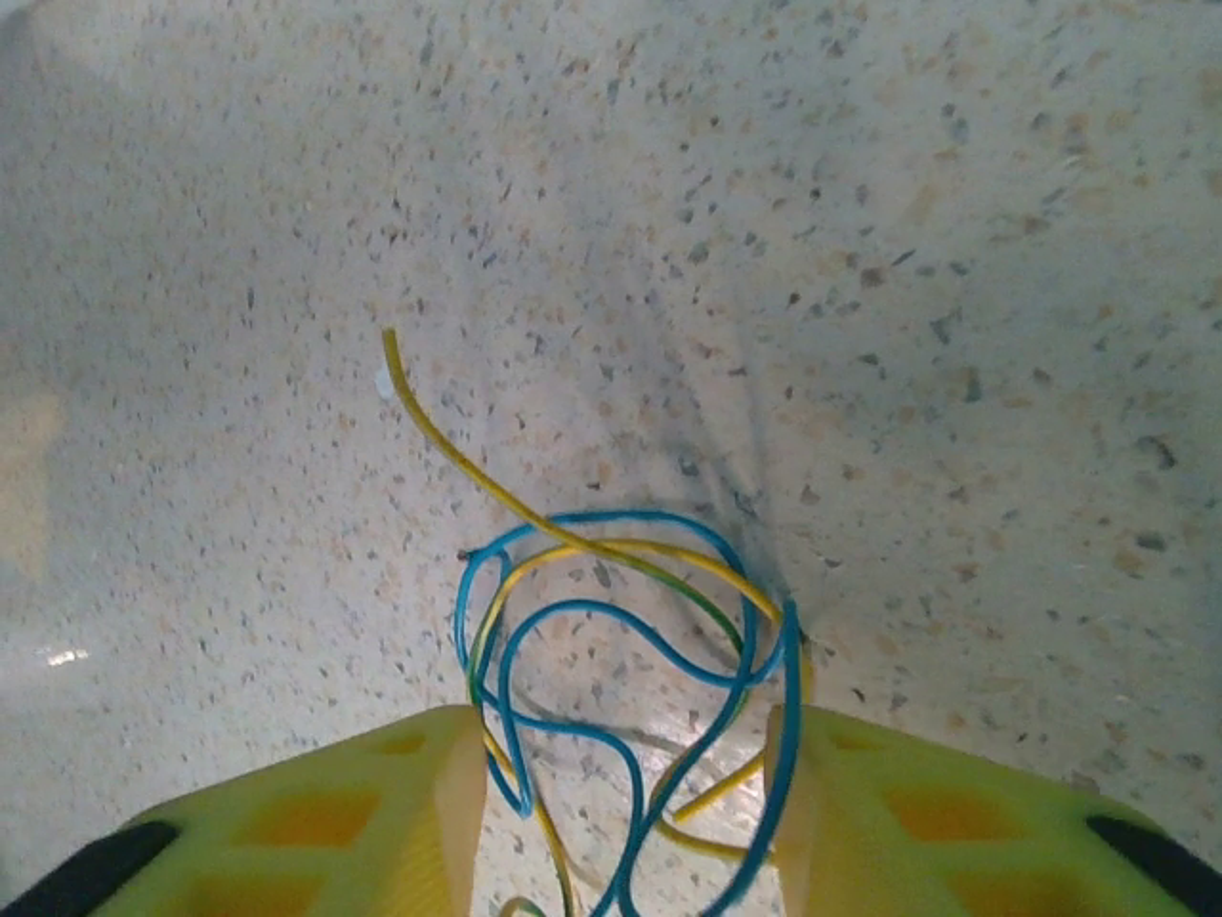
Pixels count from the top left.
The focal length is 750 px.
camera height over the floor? 10.8 cm
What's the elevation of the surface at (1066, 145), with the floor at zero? 0.0 cm
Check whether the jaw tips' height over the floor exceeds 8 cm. nope
